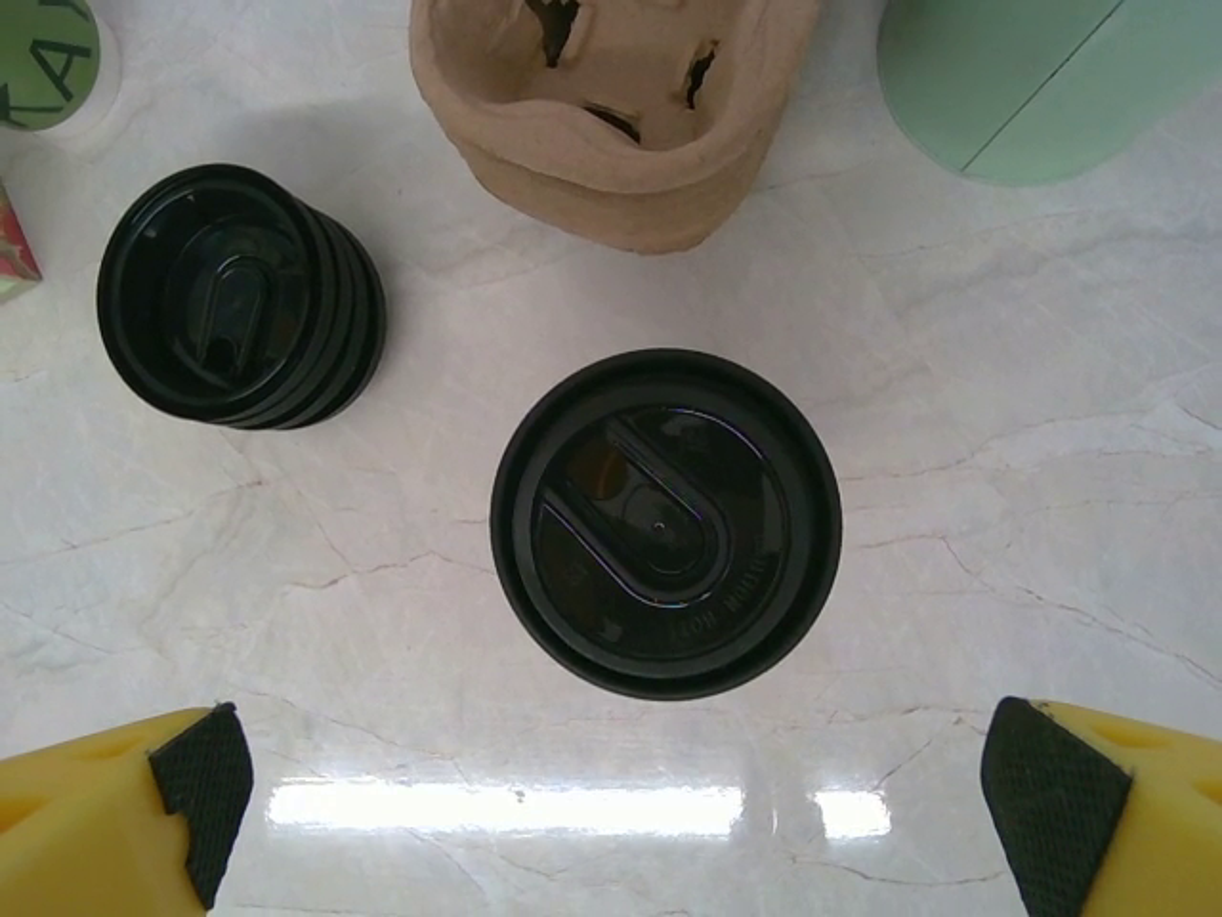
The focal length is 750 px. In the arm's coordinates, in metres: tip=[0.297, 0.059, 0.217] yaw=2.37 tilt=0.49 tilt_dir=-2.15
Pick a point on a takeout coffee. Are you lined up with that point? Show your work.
Takeout coffee: pixel (665, 522)
Spot straight below the gripper: (651, 616)
Offset right in the image ≈ 0.005 m
Offset up in the image ≈ 0.023 m
Image right, in the arm's axes = (cos(yaw), sin(yaw)) = (cos(2.37), sin(2.37)) = (-0.717, 0.697)
Image up, in the arm's axes = (-sin(yaw), cos(yaw)) = (-0.697, -0.717)
Move = offset right × image right + offset up × image up = 0.005 × (-0.717, 0.697) + 0.023 × (-0.697, -0.717) = (-0.020, -0.013) m
Target = tip + move = (0.297, 0.059) + (-0.020, -0.013) = (0.277, 0.046) m
Length of the move = √((-0.020)² + (-0.013)²) = 0.024 m
Lined up (within 0.02 m)? 0.024 ≥ 0.02, so no
